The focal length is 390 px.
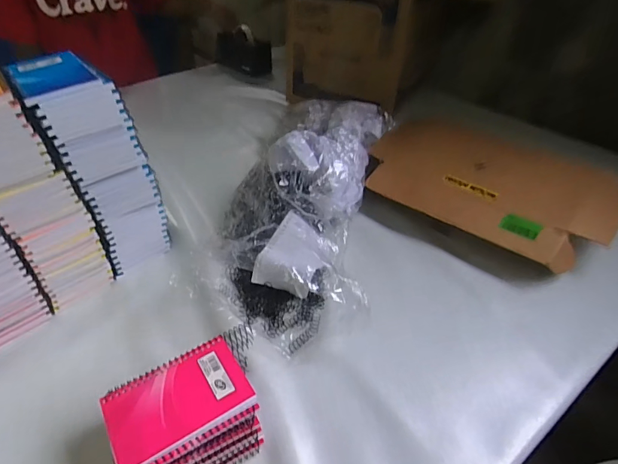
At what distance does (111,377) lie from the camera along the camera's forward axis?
1.463ft

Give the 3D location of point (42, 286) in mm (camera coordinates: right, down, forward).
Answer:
(-355, 73, 483)

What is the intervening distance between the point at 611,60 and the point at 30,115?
3.882 feet

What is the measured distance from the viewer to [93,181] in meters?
0.47

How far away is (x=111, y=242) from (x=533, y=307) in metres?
0.59

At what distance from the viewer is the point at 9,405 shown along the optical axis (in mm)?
400

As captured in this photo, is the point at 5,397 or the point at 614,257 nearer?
the point at 5,397

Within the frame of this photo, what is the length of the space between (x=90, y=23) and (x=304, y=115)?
71.3 cm

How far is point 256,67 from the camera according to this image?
3.887 feet

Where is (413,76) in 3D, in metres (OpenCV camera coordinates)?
(0.259, -0.391, 1.023)

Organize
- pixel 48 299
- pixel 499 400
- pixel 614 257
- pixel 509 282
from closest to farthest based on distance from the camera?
pixel 499 400
pixel 48 299
pixel 509 282
pixel 614 257

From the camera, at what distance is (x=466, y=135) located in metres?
0.82

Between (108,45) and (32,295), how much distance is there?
33.87 inches

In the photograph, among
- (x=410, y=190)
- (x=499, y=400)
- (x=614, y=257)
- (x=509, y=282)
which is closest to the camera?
(x=499, y=400)

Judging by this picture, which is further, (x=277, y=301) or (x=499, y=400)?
(x=277, y=301)

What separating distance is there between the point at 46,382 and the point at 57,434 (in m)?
0.07

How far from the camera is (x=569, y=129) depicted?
1037mm

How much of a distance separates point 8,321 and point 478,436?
57.8 cm

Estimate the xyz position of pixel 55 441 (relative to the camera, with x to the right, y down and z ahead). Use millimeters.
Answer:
(-268, 221, 376)

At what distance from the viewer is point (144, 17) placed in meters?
1.18

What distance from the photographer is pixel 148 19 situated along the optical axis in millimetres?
1188

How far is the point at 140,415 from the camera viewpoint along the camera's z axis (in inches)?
13.28
